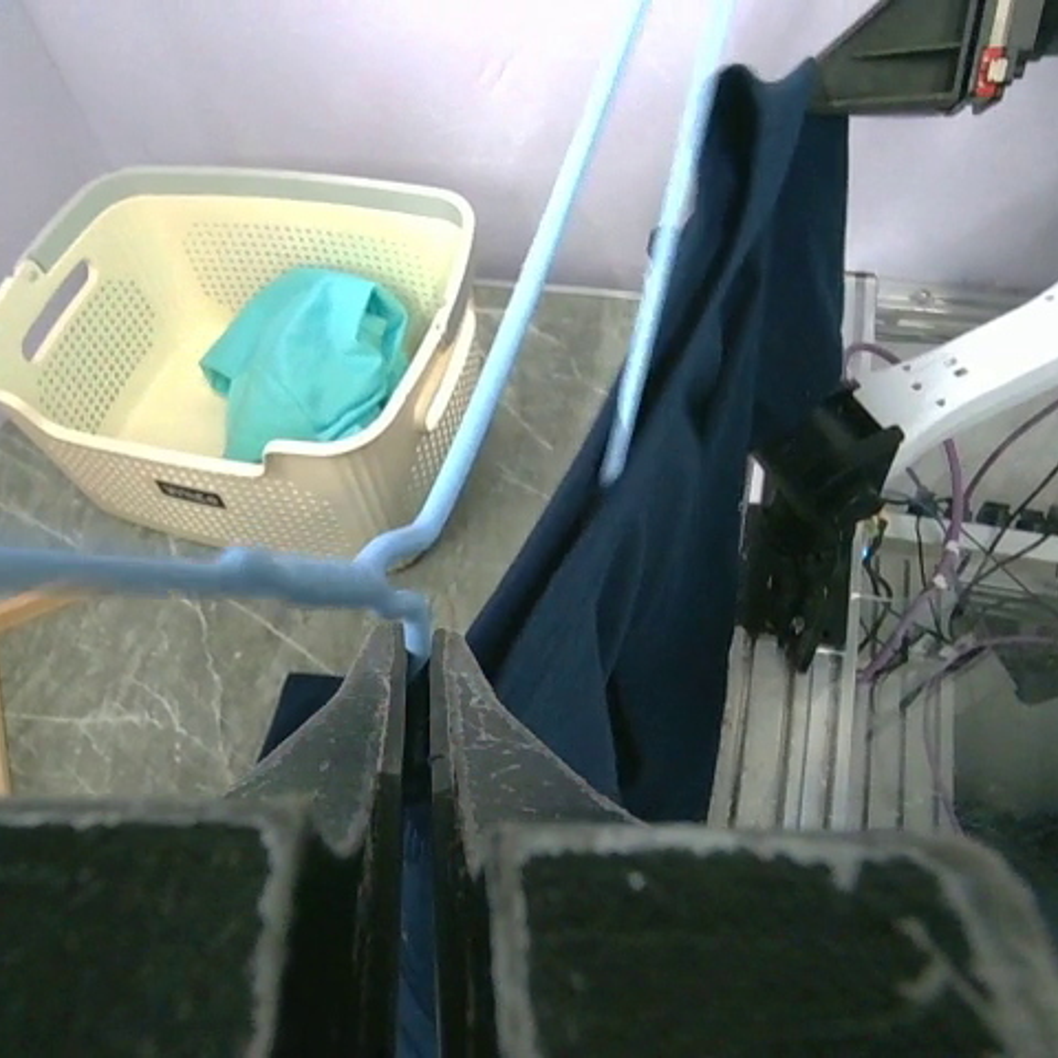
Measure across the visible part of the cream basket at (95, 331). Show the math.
Actual size ≈ 31.6 cm
Opposite edges: (200, 541), (238, 171)
Apparent size = sqrt((238 - 200)^2 + (541 - 171)^2) = 372 px
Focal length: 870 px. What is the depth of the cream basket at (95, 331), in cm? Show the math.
Distance from the camera = focal length * actual size / apparent size = 870 * 31.6 / 372 = 73.9 cm
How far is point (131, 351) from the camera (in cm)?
83.5
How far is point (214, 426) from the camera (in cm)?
82.7
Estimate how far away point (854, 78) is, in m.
0.424
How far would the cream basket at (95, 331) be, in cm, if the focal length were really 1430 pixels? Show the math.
Distance from the camera = focal length * actual size / apparent size = 1430 * 31.6 / 372 = 121.5 cm
